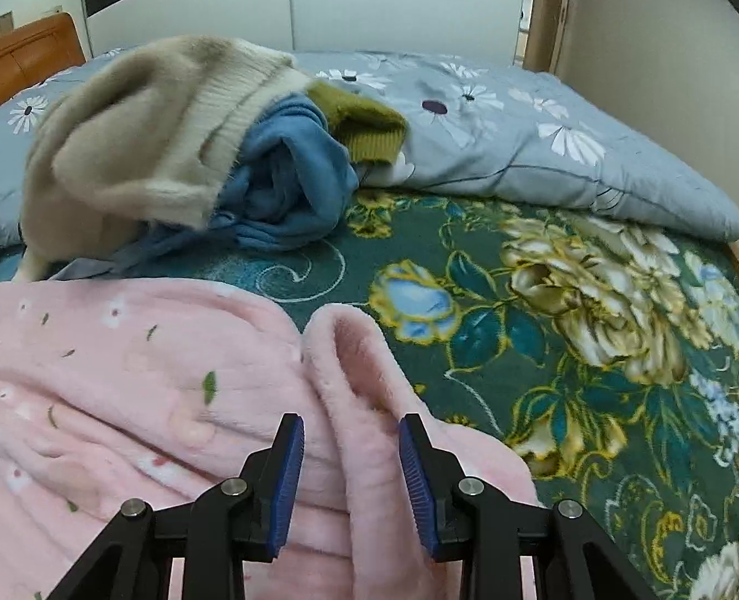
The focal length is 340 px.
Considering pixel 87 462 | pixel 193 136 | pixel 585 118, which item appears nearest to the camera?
pixel 87 462

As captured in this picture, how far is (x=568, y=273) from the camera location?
0.29m

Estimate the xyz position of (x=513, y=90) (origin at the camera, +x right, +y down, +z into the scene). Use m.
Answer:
(0.368, -0.540, 0.682)

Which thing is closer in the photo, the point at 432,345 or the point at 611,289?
the point at 432,345

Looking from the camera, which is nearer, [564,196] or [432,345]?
[432,345]

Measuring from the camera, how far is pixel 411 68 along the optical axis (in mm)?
742

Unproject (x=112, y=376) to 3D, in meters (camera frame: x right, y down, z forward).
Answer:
(-0.180, 0.049, 0.183)

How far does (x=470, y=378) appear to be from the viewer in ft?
0.73

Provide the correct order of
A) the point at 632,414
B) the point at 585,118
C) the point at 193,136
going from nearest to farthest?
1. the point at 632,414
2. the point at 193,136
3. the point at 585,118

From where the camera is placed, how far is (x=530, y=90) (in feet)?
2.35

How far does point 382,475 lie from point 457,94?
686mm

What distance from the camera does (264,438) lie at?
0.15 m

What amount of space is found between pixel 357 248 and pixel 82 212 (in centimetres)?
28.8

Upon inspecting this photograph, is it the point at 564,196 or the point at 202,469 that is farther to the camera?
the point at 564,196

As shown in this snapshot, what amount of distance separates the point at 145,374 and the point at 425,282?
0.23 metres

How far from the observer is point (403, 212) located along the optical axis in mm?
344

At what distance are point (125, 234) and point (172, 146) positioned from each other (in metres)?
0.12

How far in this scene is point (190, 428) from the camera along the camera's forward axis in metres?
0.15

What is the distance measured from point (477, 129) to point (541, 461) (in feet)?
1.22

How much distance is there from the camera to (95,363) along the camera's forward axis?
191 millimetres

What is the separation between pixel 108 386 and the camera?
17.4cm

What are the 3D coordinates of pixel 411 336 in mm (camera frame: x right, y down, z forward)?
(31, 26, 244)

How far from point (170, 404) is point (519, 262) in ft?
1.00
